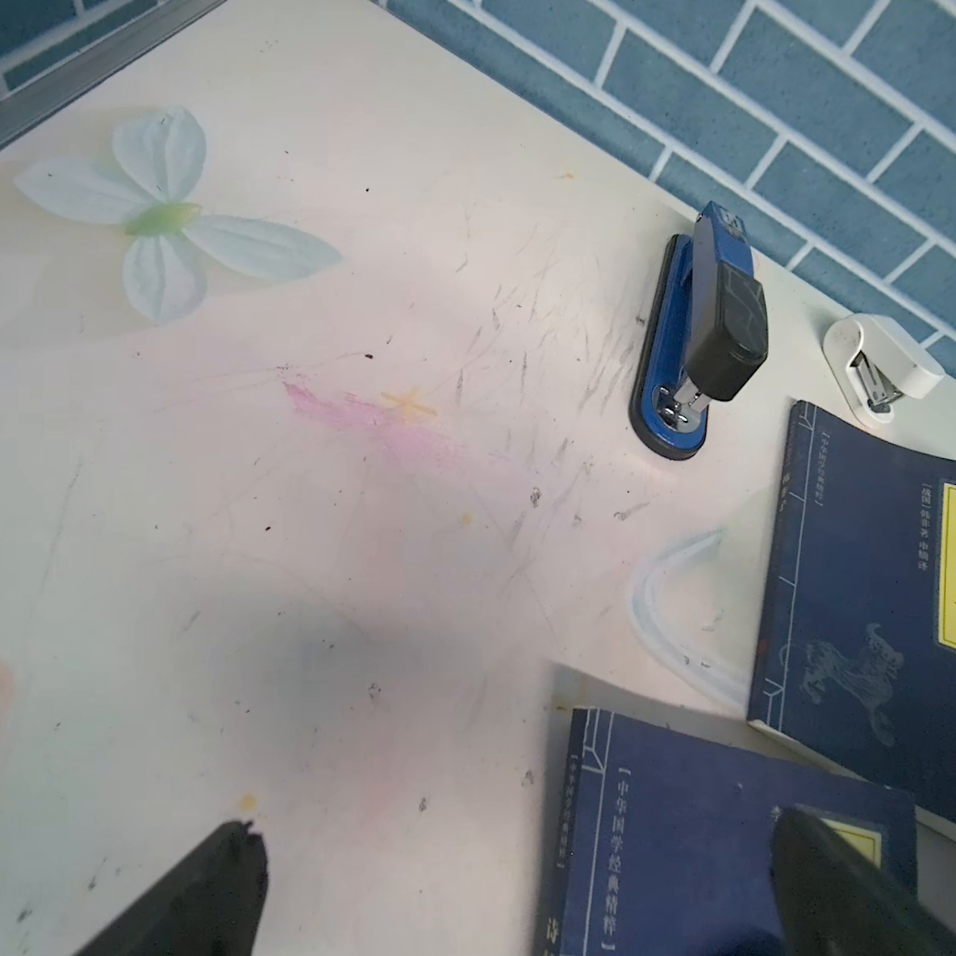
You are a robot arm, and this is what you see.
### Q: in the gripper's own frame, how should the end effector translate to align with the stapler at (x=707, y=326) (cm)? Tell me briefly.
Correction is 8.3 cm to the right and 5.1 cm up.

### In the tool frame, what is the left/right and up/down move toward the book at (x=682, y=838) (cm)? Tell me briefly.
Go 5.4 cm to the right and 8.0 cm down.

### how much further does the gripper need to advance to be level with the book at (x=682, y=838)
[cm] Tell me briefly.
About 5.2 cm along the axis.

### How far from the camera would you say the stapler at (x=707, y=326) is (cm)? Tell me briefly.
I'd estimate 23.5 cm.

